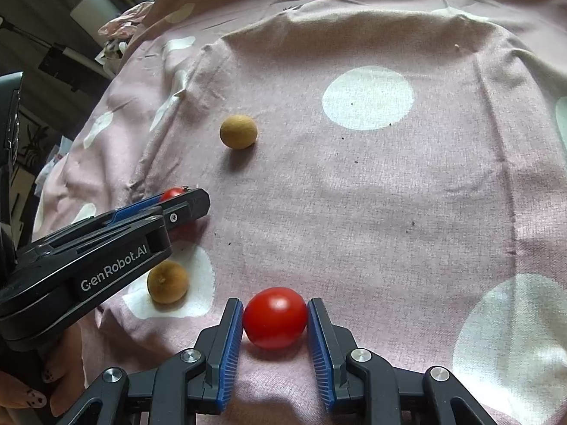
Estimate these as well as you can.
Hit the tan fruit @ [167, 279] sideways toward the nearest side edge of the frame. Which way is that, right or left? Left
If this photo were printed on clear film and viewed from the back, would the tomato @ [275, 316] be on the right or left of the tan fruit @ [167, 279]? Left
If you spun the picture half a turn, which of the tomato @ [275, 316] or the yellow-green fruit @ [239, 129] would sit lower in the frame? The yellow-green fruit
Printing this photo line by line beginning at the top, would the tan fruit @ [167, 279] start printing later than the yellow-green fruit @ [239, 129]? Yes
